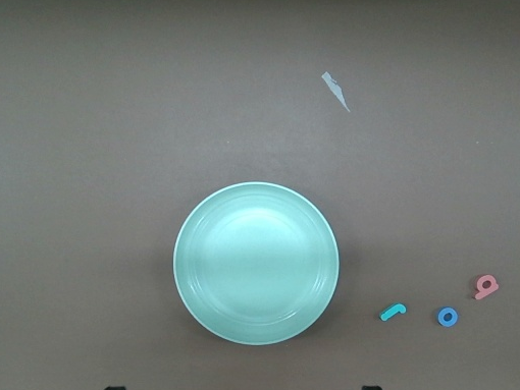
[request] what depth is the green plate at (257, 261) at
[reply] 19.5 inches
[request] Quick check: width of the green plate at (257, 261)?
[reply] 7.8 inches
